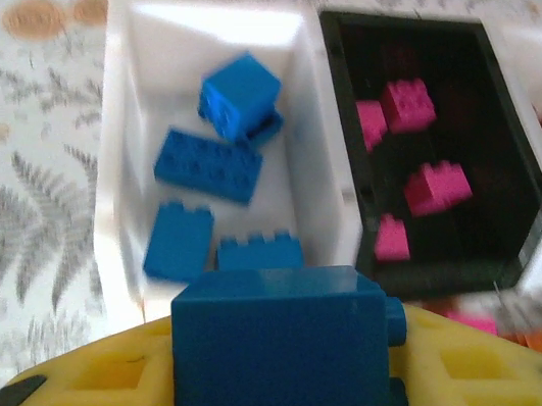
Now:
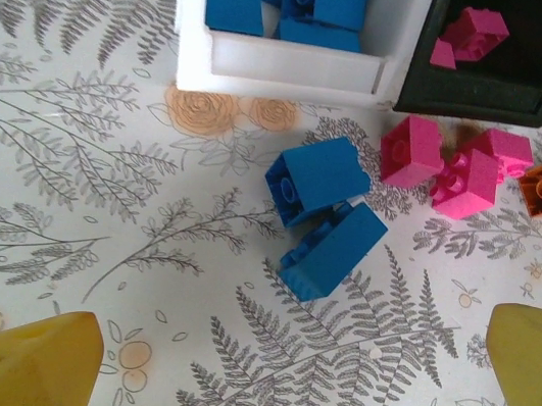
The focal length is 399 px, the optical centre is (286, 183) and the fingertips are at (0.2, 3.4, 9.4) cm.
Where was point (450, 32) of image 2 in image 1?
[408, 191]
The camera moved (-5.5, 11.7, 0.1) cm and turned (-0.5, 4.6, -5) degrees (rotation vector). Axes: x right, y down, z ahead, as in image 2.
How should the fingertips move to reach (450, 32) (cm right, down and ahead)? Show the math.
Same point in image 1: (408, 191)
Lens distortion: small
With the camera's turn undone = (408, 191) rotated by (0.5, -4.6, 5) degrees = (373, 196)
Disparity in y = 196 - 32 = 164 px
Pixels from centre = 196 - 183 = 13 px
Depth = (focal length * move down - pixels from centre * move ahead) / disparity = (399 * 11.7 - 13 * 0.1) / 164 = (4668.3 - 1.3) / 164 = 4667 / 164 = 28.5 cm
Right of the camera: about 11.9 cm
Down from the camera: about -10.9 cm
Offset = (right, down, depth) - fingertips = (11.9, -10.9, 28.5) - (0.2, 3.4, 9.4) = (11.7, -14.3, 19.1) cm
Would the fingertips close on that exact spot? no
